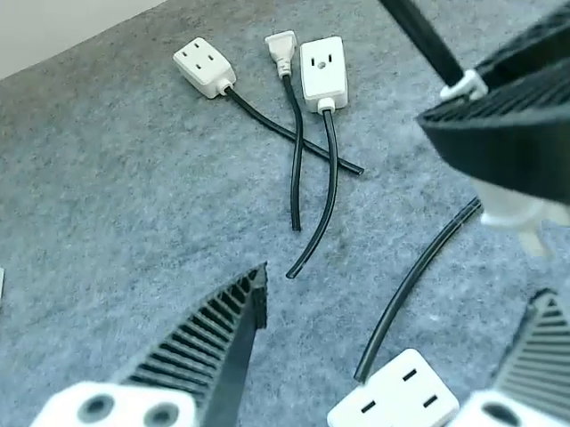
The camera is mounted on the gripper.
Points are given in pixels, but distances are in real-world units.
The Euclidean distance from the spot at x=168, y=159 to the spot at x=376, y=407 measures 20.7 centimetres.
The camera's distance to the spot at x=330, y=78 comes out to 25.7 centimetres.
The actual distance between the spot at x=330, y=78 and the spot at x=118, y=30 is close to 24.9 centimetres.
